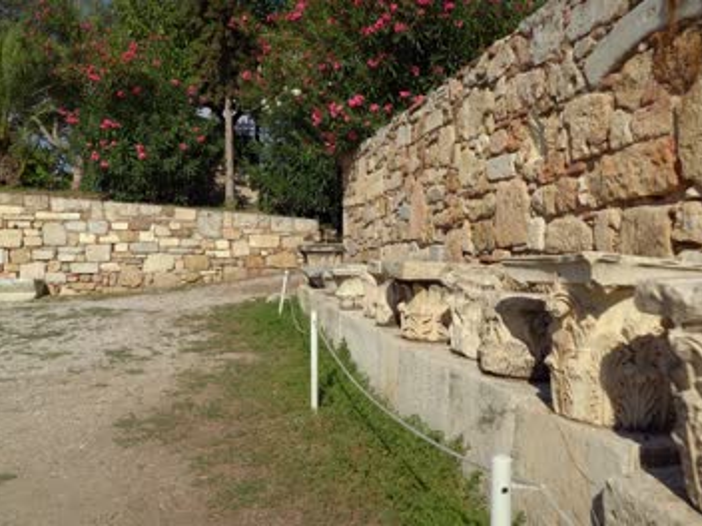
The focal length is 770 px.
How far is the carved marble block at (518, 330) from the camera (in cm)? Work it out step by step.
Endpoints: (514, 292), (514, 378)
Real size ≈ 36.8 cm
Size in the image = 378 − 292 = 86 px
Distance = focal length × real size / size in the image = 770 × 36.8 / 86 = 329.5 cm
